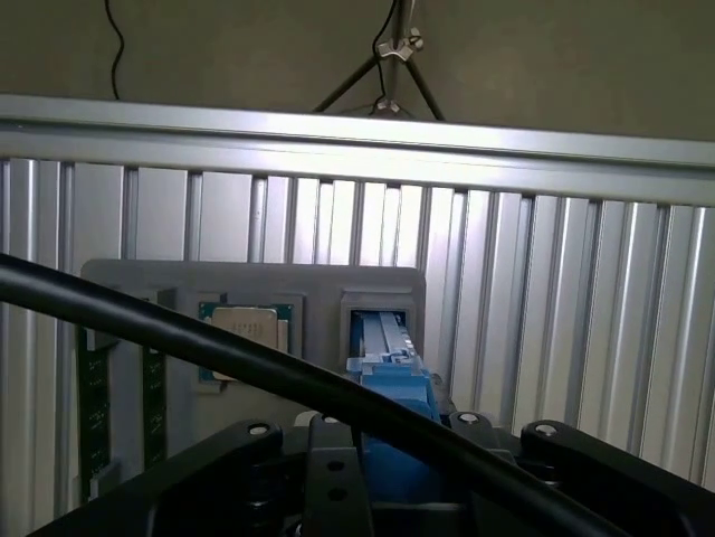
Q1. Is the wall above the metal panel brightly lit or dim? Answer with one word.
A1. Dim

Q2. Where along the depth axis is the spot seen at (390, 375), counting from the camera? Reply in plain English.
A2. Estimated at 11.7 cm.

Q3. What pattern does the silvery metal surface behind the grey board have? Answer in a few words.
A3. Vertical ridges and grooves

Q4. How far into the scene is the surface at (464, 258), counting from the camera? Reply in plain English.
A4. The surface at (464, 258) sits about 26.3 cm away.

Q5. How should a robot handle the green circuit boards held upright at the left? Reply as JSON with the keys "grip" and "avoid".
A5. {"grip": "hold gently by the edges", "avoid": "bending the board or pressing on its components"}

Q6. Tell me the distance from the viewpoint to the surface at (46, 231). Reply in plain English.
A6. It's 26.8 cm away.

